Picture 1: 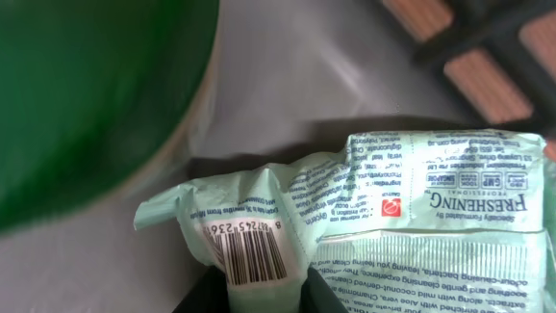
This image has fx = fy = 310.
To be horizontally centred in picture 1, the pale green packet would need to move left.
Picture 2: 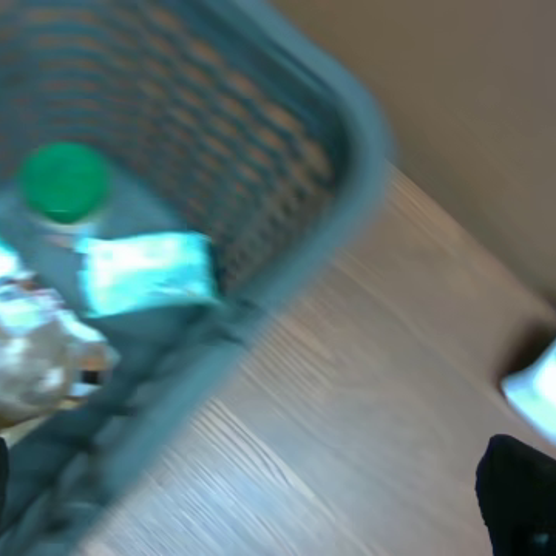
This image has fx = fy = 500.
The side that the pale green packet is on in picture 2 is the left.
